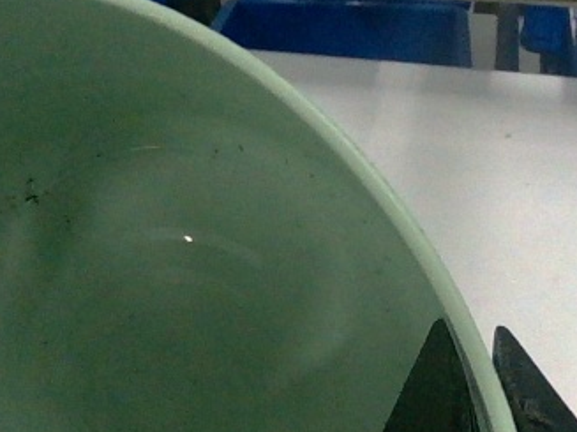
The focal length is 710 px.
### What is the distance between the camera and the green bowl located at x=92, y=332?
12.6 centimetres

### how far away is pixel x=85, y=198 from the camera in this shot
11.9 centimetres

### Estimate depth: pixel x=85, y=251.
12.3 centimetres

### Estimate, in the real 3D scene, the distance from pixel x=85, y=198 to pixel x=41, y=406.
3.7 centimetres

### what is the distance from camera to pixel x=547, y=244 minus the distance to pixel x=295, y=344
27.9 centimetres

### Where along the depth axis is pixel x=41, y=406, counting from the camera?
12.8 centimetres

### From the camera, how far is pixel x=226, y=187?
10.8 centimetres

